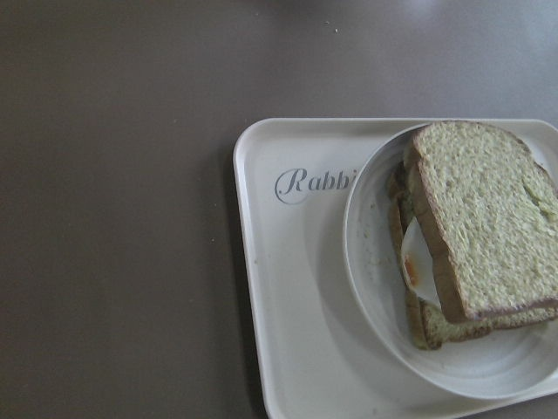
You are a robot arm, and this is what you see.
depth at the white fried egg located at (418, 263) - 29.5 cm
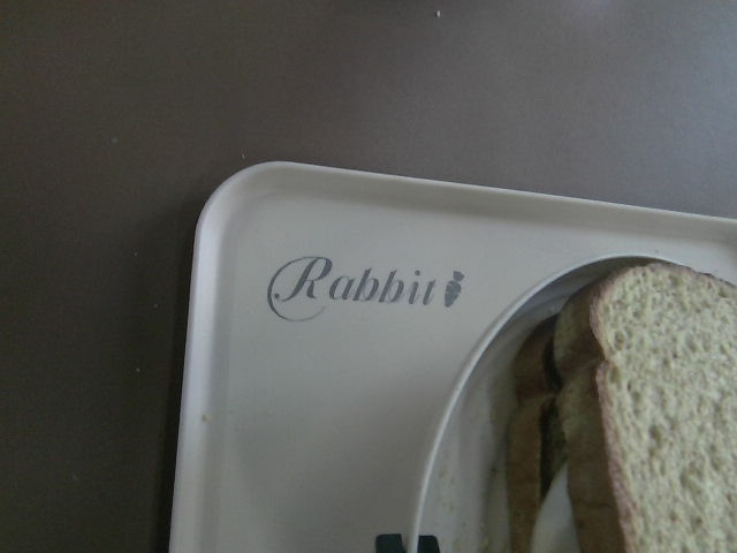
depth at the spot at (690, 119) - 31.7 cm
